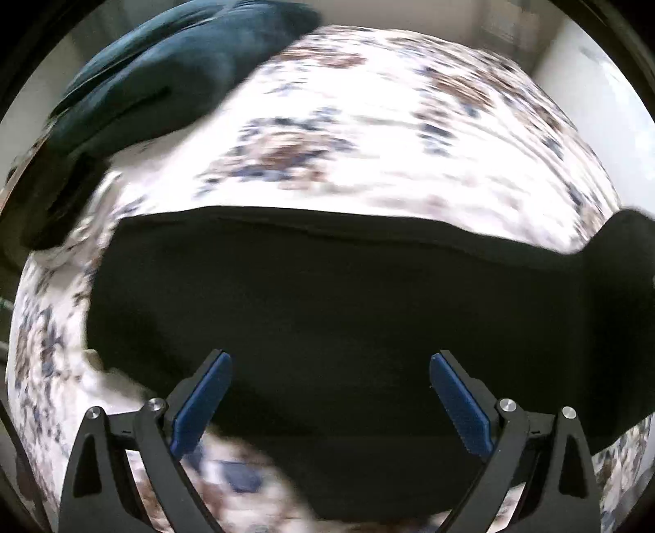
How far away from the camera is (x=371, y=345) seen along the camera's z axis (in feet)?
0.662

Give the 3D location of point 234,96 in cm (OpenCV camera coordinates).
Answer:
(-20.4, -39.3, 42.2)

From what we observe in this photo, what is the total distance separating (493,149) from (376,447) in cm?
43.1

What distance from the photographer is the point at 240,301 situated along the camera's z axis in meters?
0.220

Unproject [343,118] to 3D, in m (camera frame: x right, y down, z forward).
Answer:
(0.025, -0.252, 0.346)

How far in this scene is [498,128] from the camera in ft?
1.058

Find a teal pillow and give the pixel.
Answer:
(171, 69)

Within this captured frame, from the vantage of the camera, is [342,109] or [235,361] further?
[342,109]

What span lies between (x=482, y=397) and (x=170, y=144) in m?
0.566

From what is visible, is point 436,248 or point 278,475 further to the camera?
point 436,248

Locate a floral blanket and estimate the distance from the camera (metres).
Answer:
[368,156], 0.307 metres

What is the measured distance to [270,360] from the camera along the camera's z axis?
0.660 ft

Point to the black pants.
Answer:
(327,311)

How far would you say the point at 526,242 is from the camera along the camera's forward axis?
0.243 metres

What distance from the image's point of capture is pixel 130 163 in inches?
14.83

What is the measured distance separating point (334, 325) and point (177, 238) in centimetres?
19.2

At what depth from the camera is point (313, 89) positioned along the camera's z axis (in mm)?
395

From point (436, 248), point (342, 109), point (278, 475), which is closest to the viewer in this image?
point (278, 475)

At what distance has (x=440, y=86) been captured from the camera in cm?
36.9

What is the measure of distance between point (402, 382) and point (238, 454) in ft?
0.506
